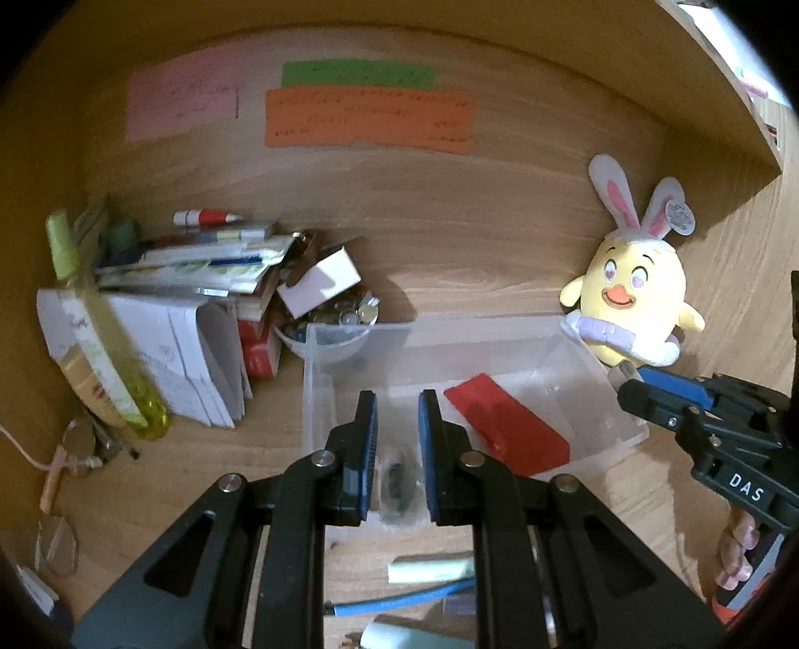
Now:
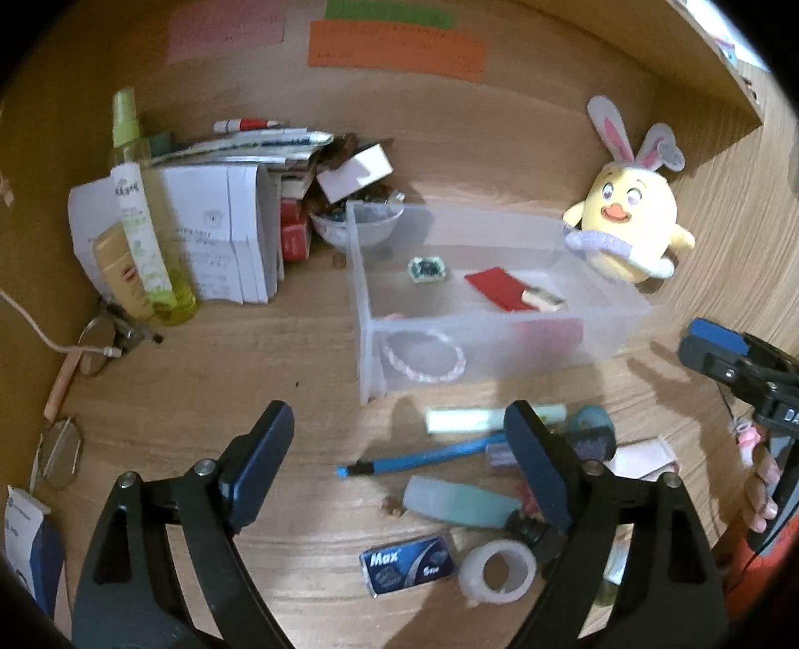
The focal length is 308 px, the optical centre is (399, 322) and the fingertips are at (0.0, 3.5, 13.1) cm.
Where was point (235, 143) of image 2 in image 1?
[185, 258]
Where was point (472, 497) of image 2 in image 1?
[426, 643]
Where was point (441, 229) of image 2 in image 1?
[419, 337]
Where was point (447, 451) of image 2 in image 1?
[408, 598]
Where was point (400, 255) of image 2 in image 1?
[376, 364]
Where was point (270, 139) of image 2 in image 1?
[219, 255]
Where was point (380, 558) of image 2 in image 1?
out of view
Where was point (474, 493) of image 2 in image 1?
[431, 638]
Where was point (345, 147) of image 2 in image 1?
[305, 254]
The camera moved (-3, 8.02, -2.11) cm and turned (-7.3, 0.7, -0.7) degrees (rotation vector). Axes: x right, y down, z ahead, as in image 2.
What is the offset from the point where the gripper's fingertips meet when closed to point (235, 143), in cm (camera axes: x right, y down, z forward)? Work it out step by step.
In image 1: (185, 258)
Lens distortion: too large to triangulate
Depth by eye: about 21.2 cm
Right of the camera: about -14.6 cm
Down from the camera: about -16.0 cm
From the fingertips = (right, down, depth) - fingertips = (-14.6, -16.0, 21.2) - (0.0, 3.5, 13.1) = (-14.6, -19.5, 8.1) cm
Is that point where the fingertips would close? no
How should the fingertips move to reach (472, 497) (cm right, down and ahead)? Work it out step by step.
In image 1: (426, 643)
Lens distortion: too large to triangulate
Depth by eye: about 15.4 cm
Right of the camera: about 4.2 cm
Down from the camera: about 10.1 cm
From the fingertips = (right, down, depth) - fingertips = (4.2, 10.1, 15.4) - (0.0, 3.5, 13.1) = (4.2, 6.6, 2.3) cm
Is that point where the fingertips would close? no
